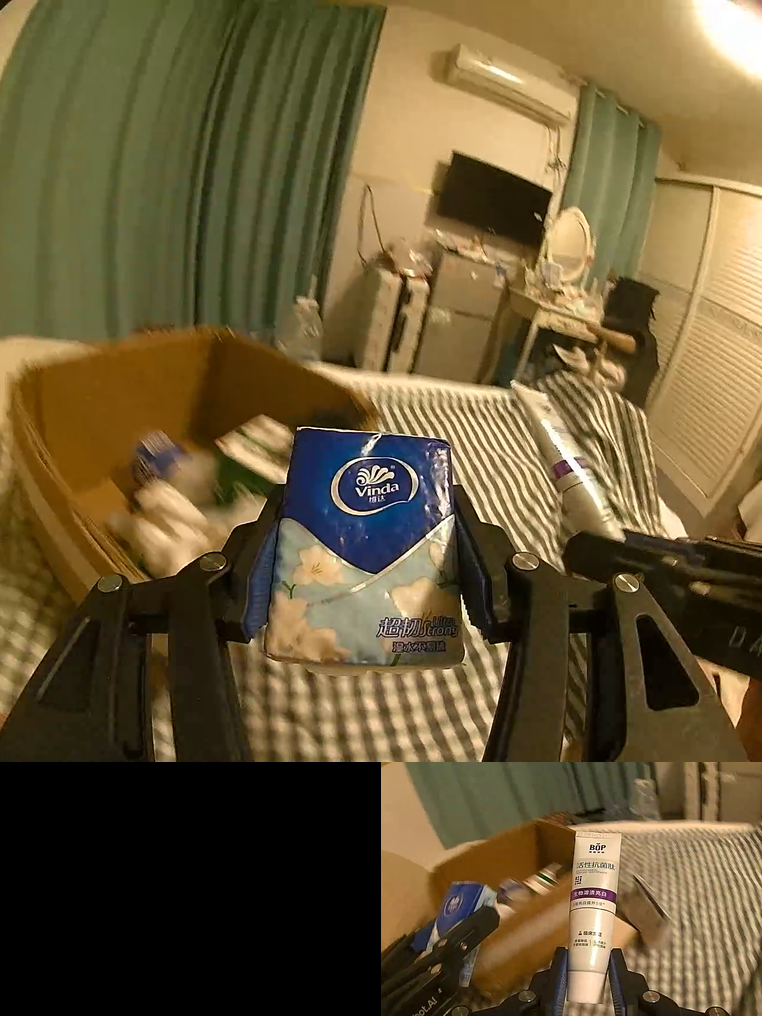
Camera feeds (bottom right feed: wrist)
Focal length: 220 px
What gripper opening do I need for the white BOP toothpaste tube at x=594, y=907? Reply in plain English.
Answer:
About 1.0in, judging by the image.
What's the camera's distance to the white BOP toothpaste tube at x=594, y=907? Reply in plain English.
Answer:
Estimated at 4.9in.
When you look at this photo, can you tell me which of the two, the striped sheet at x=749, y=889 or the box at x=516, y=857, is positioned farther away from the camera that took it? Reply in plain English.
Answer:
My answer is the box.
